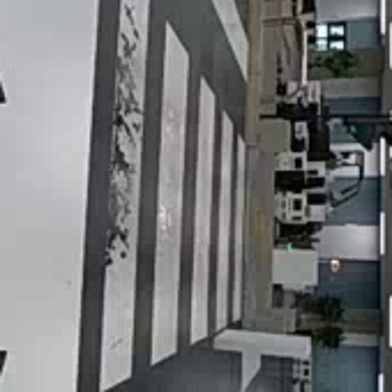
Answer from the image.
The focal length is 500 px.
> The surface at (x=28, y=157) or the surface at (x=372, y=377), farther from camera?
For the surface at (x=28, y=157) versus the surface at (x=372, y=377), the deeper object is the surface at (x=372, y=377).
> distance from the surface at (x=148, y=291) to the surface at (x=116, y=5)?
Measured in 3D, the distance from the surface at (x=148, y=291) to the surface at (x=116, y=5) is 162 centimetres.
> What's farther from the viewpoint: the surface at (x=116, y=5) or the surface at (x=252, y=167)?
Out of the surface at (x=116, y=5) and the surface at (x=252, y=167), the one further from the camera is the surface at (x=252, y=167).
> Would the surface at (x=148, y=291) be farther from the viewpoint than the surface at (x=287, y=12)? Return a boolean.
false
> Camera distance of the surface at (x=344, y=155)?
Seen from the camera, the surface at (x=344, y=155) lies at a depth of 1155 centimetres.
